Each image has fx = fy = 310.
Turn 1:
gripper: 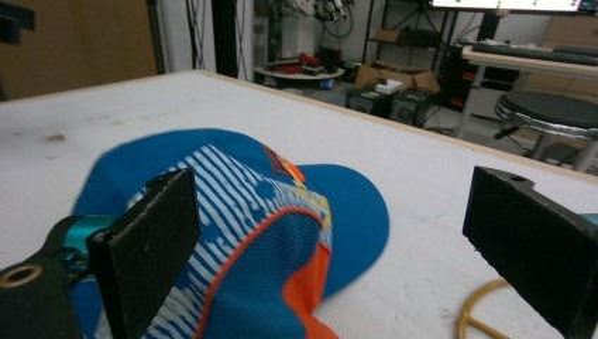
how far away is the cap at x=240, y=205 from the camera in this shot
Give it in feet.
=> About 0.4 ft.
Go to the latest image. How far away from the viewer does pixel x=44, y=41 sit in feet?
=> About 5.0 ft.
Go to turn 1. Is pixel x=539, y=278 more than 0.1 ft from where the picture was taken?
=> Yes.
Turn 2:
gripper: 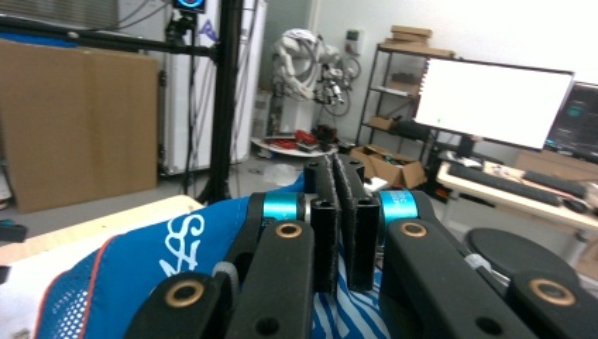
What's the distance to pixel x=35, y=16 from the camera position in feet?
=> About 6.8 ft.
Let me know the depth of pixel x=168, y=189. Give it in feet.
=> About 7.2 ft.
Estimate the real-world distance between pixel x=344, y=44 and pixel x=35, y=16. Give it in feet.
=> About 8.9 ft.
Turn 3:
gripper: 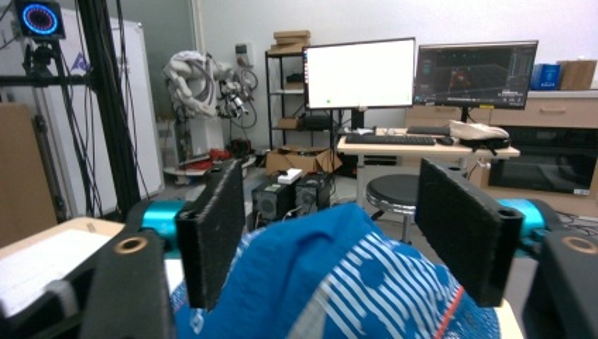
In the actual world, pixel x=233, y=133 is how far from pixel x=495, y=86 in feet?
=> About 9.3 ft.
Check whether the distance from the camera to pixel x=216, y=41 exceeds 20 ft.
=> No.
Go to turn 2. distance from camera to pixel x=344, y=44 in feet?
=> About 11.3 ft.
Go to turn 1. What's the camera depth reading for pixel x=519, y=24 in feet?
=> About 7.7 ft.
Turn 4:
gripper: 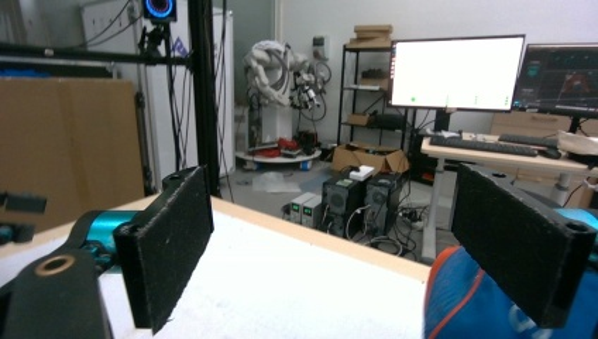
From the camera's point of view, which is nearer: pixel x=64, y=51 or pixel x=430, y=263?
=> Pixel x=64, y=51.
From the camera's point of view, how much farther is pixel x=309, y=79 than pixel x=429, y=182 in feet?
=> About 1.5 ft.
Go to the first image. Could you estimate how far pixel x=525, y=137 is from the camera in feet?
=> About 7.4 ft.
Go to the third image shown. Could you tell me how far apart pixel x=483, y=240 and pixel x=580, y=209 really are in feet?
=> About 9.4 ft.
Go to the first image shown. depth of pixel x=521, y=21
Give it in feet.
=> About 7.7 ft.
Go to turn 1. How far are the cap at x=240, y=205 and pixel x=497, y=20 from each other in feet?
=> About 6.1 ft.
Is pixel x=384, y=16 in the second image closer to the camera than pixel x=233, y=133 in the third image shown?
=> Yes.
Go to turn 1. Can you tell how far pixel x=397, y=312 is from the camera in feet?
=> About 0.6 ft.
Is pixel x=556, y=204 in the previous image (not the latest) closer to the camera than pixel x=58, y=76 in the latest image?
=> No.
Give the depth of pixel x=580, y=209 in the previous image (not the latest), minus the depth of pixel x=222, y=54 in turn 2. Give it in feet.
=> 2.5 ft.
